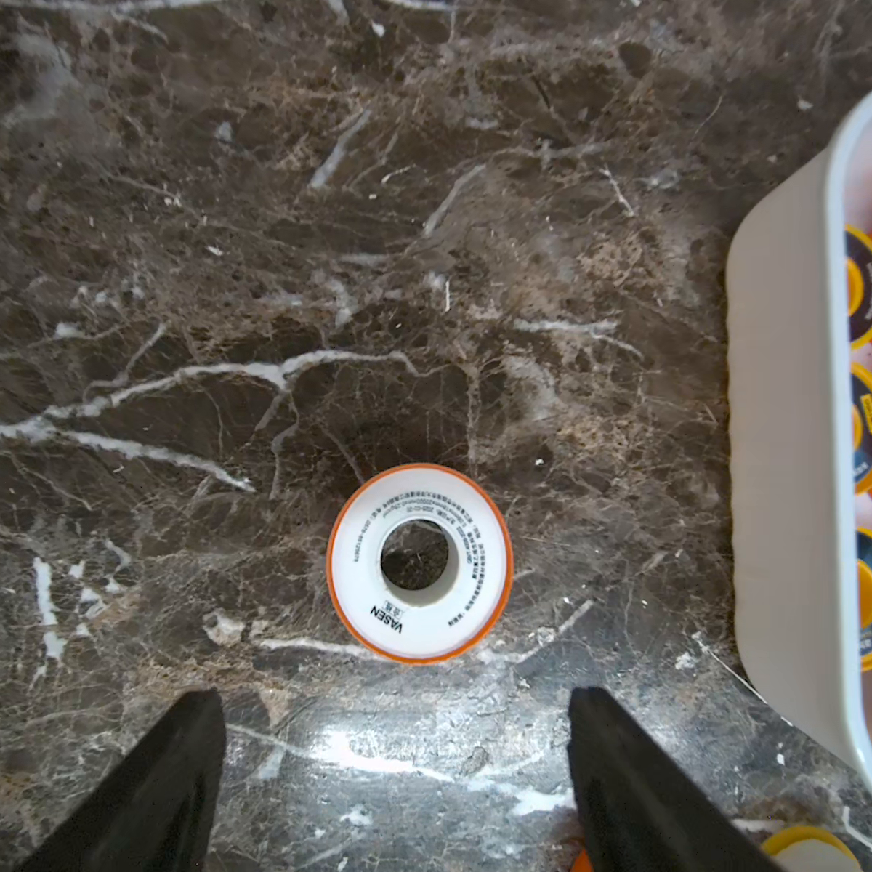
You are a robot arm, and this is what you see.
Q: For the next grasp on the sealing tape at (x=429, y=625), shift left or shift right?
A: Right.
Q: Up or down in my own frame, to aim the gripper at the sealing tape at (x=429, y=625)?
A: Down.
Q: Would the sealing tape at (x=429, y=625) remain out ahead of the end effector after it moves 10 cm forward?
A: No.
